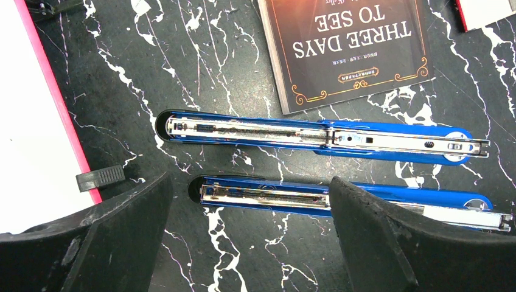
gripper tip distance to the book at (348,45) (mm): 159
